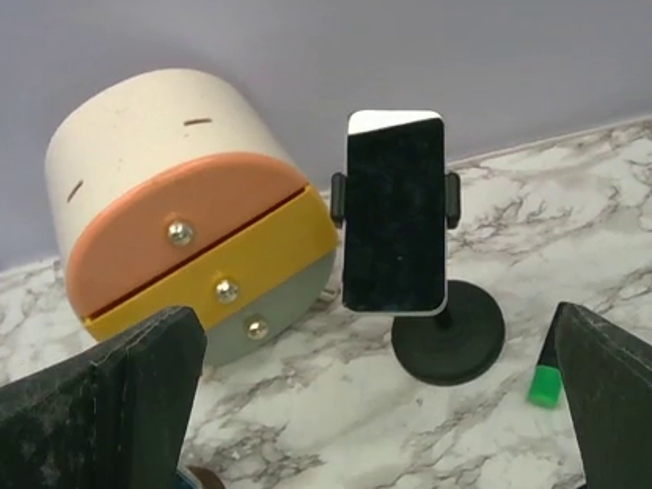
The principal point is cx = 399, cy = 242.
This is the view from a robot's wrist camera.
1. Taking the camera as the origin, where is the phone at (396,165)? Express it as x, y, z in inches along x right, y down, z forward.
(-0.1, -2.1, 16.9)
